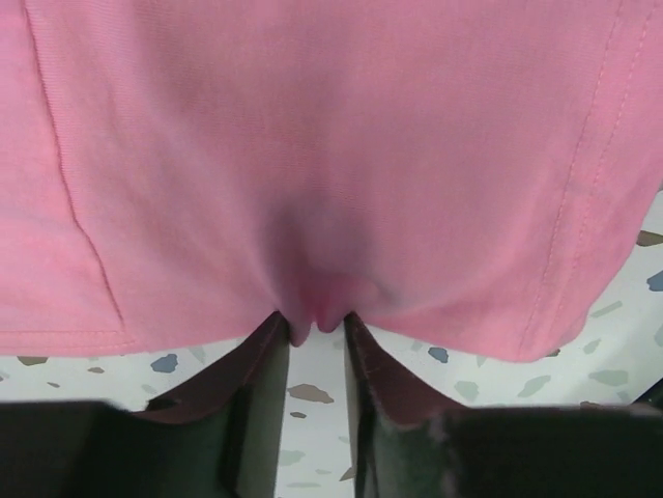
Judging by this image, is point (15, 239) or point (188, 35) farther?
point (15, 239)

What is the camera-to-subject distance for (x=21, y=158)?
11.2 cm

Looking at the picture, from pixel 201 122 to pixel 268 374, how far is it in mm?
67

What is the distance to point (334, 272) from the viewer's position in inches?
5.25

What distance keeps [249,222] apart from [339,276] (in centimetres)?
3.4

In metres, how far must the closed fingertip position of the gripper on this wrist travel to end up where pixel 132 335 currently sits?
0.07

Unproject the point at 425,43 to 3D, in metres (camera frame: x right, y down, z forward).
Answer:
(0.020, -0.049, 0.093)

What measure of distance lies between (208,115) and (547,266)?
110 millimetres

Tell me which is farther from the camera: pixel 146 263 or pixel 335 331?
pixel 335 331

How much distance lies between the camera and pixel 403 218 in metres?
0.12

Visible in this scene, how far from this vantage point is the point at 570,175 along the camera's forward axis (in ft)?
0.36

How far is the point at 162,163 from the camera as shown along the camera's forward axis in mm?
113

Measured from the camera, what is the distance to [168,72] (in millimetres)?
98

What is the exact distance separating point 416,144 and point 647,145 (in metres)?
0.06

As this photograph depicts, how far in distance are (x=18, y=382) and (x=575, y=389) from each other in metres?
0.24

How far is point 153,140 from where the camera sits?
0.11 meters

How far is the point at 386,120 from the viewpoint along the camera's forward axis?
0.10 metres

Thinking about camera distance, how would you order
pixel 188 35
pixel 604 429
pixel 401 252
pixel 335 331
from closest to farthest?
1. pixel 604 429
2. pixel 188 35
3. pixel 401 252
4. pixel 335 331

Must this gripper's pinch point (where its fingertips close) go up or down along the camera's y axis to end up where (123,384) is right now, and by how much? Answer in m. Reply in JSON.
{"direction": "down", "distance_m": 0.034}

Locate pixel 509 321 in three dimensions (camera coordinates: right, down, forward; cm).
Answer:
(5.9, 2.4, 13.9)

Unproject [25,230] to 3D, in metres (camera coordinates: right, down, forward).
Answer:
(-0.100, -0.007, 0.127)

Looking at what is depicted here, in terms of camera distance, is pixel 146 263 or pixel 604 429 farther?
pixel 146 263

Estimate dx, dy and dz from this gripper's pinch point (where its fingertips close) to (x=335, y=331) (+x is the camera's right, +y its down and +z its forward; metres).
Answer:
(0.007, 0.005, 0.004)

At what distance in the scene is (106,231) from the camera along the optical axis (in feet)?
0.41

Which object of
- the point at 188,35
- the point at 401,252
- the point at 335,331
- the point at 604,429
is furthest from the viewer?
the point at 335,331

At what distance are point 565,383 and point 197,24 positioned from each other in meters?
0.18

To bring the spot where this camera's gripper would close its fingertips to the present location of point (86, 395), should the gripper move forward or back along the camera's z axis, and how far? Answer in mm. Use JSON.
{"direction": "forward", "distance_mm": 36}
